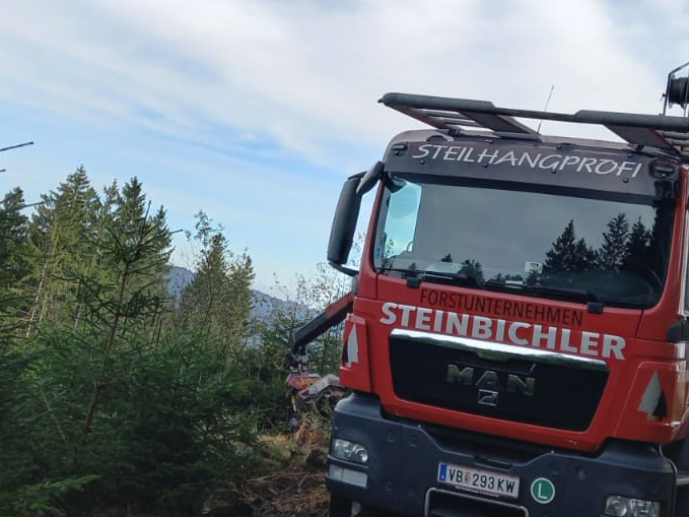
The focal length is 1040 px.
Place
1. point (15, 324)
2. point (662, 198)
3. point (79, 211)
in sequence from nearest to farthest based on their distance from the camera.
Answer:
point (15, 324)
point (662, 198)
point (79, 211)

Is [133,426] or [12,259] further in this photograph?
[133,426]

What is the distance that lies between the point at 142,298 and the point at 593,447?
3.16 metres

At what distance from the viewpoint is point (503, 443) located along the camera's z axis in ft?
23.0

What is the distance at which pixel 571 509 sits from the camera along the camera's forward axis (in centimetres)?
660

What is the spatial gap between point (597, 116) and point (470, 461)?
2.39 meters

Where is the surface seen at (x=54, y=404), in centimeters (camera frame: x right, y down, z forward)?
(-198, 98, 727)

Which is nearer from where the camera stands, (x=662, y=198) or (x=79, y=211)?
(x=662, y=198)

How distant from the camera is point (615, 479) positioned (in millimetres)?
6507

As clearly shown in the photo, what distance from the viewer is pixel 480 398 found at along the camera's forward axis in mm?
6986

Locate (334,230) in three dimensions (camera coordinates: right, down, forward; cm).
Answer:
(-7, -22, 756)

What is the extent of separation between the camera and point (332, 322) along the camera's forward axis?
9.45m

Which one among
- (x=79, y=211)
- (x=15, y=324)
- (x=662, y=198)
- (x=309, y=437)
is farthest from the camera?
(x=79, y=211)

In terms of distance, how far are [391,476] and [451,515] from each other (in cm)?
46

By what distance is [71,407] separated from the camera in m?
7.40

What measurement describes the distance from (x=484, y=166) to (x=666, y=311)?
156 cm

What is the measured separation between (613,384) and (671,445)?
0.68m

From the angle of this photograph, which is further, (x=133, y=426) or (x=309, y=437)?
(x=309, y=437)

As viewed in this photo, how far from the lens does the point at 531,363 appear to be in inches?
268

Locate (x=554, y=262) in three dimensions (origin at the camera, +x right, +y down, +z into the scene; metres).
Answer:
(1.40, 0.02, 6.94)

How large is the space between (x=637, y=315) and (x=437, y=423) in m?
1.53

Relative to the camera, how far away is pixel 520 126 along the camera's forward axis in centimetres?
794

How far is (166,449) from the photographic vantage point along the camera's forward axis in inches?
298
